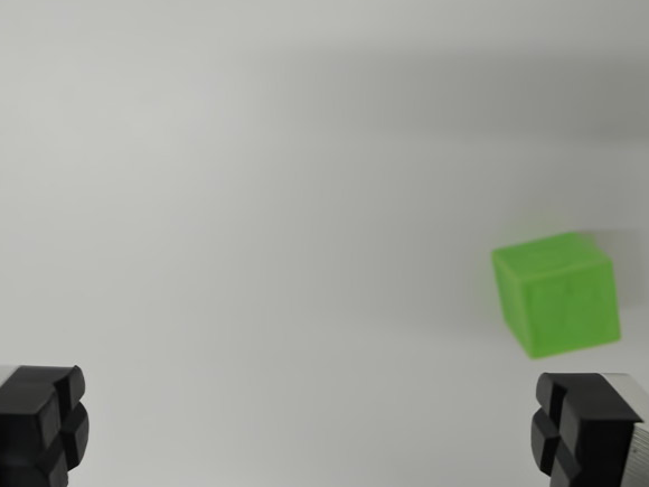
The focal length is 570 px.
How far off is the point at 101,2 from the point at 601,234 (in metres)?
0.34

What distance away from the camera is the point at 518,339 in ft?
1.16

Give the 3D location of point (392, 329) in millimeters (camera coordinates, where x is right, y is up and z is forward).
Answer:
(47, -59, 392)

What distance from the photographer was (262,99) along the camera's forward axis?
1.146ft

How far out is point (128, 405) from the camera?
0.42 m

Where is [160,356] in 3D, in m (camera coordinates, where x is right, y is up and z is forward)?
(-0.116, -0.080, 0.403)

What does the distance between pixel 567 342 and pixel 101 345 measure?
0.31 m

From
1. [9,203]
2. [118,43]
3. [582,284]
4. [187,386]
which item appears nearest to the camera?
[582,284]

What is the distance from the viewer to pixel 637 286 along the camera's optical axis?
0.38m

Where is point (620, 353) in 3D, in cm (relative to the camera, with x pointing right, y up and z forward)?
(20.2, -7.5, 39.2)

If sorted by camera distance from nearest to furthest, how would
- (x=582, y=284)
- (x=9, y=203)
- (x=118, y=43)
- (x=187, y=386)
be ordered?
(x=582, y=284) → (x=118, y=43) → (x=9, y=203) → (x=187, y=386)

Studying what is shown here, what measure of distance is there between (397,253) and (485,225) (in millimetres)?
59

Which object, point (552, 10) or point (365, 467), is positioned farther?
point (365, 467)

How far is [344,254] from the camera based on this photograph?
37.7 cm

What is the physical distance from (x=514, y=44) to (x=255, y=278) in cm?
21.8

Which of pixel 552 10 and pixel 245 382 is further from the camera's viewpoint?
pixel 245 382

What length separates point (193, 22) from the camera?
13.29 inches

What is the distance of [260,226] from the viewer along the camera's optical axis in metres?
0.37

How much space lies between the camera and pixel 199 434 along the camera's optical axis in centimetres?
42.1

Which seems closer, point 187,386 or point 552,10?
point 552,10

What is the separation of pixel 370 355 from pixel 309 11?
0.23 meters

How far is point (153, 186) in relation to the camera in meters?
0.37

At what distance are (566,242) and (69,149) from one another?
318mm
